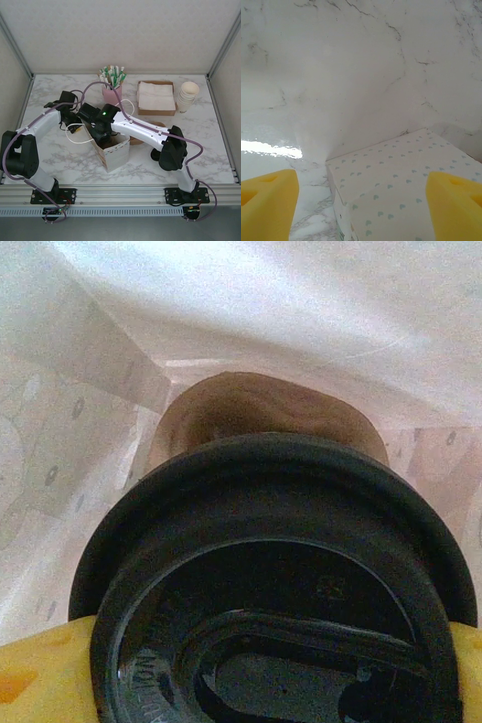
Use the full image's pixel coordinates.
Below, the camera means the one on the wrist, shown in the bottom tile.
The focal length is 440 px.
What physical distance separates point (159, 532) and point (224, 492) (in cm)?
1.4

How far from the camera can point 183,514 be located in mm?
79

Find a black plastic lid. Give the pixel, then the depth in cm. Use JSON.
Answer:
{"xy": [273, 575], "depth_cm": 7.6}

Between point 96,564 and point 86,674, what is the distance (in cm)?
2.1

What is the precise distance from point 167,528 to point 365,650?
0.04 metres

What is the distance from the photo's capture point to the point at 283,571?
0.08m

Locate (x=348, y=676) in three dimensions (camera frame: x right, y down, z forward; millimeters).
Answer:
(20, 36, 79)

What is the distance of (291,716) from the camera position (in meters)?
0.08

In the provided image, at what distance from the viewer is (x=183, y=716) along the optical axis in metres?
0.08

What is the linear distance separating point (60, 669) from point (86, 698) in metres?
0.01

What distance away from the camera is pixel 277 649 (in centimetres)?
7.9

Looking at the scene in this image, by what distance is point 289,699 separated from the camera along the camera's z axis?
0.08 m

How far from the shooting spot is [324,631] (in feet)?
0.25

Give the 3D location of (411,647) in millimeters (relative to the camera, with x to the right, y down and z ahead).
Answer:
(30, 30, 76)

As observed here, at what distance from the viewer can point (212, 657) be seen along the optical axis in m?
0.08
